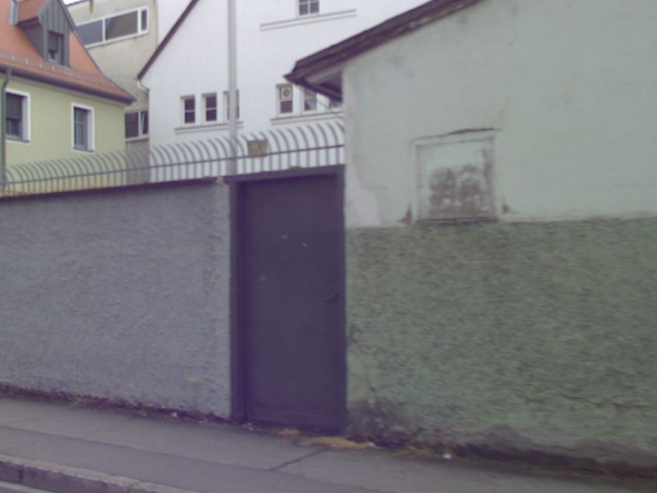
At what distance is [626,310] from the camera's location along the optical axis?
19.0 ft

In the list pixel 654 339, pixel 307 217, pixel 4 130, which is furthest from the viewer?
pixel 4 130

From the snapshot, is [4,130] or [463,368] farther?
[4,130]

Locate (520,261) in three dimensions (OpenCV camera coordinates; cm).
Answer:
(128, 10, 610)

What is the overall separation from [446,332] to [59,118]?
20.3 metres

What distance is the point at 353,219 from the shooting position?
22.0 feet

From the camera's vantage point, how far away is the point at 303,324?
7.08 m

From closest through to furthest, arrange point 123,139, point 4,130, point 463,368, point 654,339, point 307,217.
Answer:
point 654,339, point 463,368, point 307,217, point 4,130, point 123,139

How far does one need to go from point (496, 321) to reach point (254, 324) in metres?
2.13

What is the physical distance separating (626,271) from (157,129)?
25.2 m

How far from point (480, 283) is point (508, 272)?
20cm

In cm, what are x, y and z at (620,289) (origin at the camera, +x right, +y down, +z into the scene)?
(183, 27, 581)

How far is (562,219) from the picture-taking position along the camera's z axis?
19.6 feet

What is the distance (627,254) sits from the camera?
5.81 metres

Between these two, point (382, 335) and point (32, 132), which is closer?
point (382, 335)

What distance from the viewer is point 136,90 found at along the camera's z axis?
30521mm

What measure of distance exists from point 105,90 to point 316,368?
21.0 m

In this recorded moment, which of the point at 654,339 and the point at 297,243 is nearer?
the point at 654,339

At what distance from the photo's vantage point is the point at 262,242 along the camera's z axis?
7.28 meters

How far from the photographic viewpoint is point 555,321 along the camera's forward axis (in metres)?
5.97

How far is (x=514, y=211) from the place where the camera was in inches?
242

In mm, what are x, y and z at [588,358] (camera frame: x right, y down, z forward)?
(1662, 711, 5899)

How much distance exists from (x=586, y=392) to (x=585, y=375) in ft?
0.36
